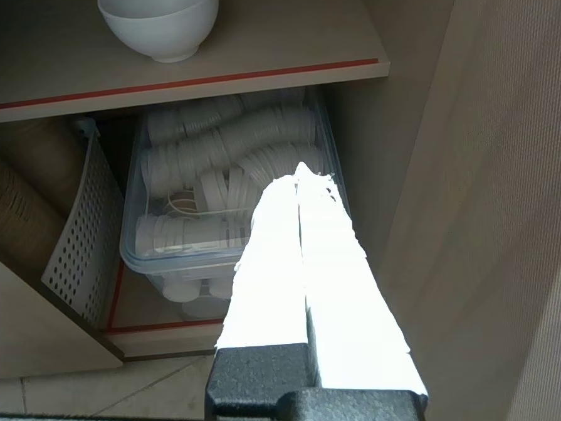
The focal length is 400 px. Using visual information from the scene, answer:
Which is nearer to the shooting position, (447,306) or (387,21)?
(447,306)

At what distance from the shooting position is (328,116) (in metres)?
0.638

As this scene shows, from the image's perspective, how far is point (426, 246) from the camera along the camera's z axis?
356 millimetres

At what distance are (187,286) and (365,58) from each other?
0.389 m

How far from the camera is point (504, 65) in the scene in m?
0.212

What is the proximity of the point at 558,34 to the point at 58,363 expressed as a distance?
0.729 metres

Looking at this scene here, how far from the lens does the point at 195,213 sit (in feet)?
1.838

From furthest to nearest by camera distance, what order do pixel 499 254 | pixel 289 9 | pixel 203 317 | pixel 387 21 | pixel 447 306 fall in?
pixel 203 317 > pixel 289 9 > pixel 387 21 > pixel 447 306 > pixel 499 254

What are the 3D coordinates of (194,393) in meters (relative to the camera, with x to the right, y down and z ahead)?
(-0.148, 0.315, 0.685)

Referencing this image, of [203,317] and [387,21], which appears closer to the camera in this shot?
[387,21]

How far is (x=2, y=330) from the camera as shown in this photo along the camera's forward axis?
505 millimetres

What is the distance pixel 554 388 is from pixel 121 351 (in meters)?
0.604

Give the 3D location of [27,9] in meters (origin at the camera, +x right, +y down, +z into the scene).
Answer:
(-0.322, -0.256, 0.492)

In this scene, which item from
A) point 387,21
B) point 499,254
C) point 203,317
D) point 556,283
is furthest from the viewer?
point 203,317

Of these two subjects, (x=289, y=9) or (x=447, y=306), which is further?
(x=289, y=9)

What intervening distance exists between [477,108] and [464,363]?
202 mm

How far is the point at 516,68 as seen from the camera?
0.204m

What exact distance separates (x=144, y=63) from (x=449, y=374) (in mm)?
415

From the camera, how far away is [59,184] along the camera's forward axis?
2.065 ft

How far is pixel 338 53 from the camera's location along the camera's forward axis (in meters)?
0.398

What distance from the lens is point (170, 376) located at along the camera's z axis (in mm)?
702

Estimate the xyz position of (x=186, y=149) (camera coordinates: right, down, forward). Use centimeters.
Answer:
(-14.8, -9.5, 62.5)

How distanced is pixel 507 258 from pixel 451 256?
0.228 feet
